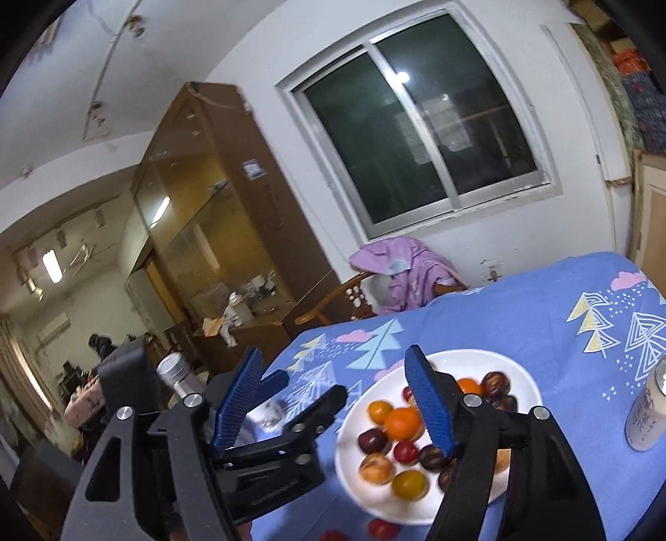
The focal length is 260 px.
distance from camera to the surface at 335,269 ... 62.8 in
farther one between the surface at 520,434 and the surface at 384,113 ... the surface at 384,113
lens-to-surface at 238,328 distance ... 53.7 in
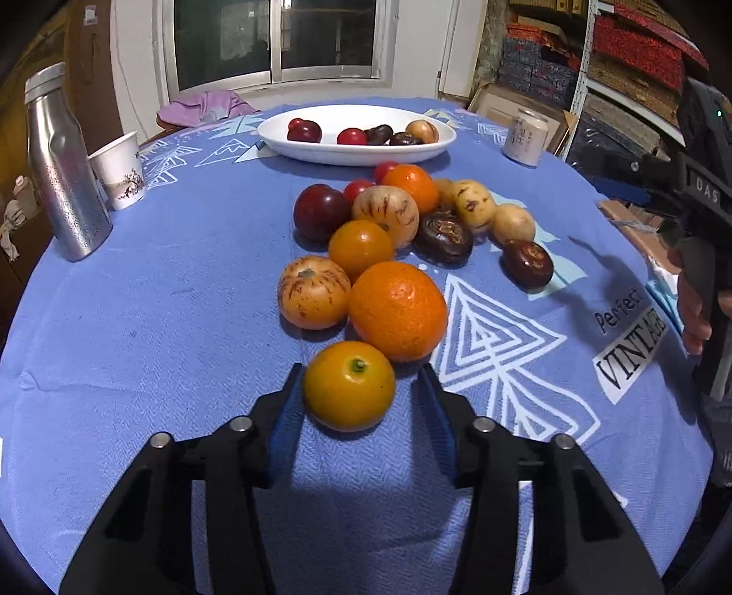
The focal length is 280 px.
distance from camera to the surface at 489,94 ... 44.4 in
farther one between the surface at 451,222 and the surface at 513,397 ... the surface at 451,222
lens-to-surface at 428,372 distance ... 4.3 in
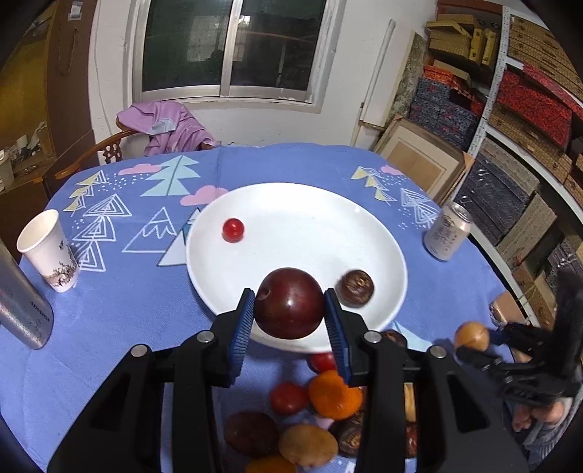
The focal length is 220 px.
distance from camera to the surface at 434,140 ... 40.1 in
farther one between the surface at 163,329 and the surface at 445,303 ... the surface at 445,303
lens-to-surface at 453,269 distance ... 12.5 in
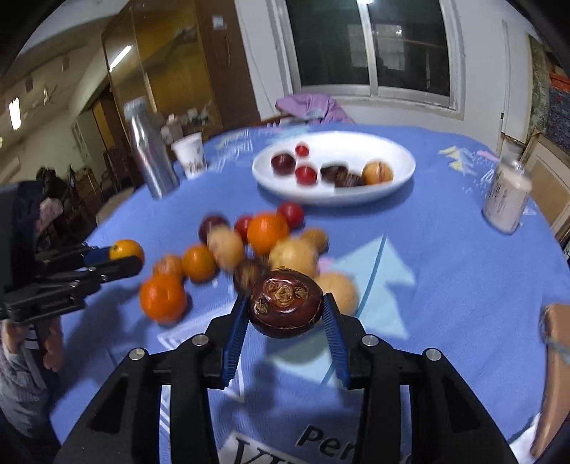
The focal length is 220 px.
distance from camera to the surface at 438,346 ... 5.1 in
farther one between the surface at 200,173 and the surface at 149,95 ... the surface at 149,95
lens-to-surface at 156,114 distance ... 51.2 in
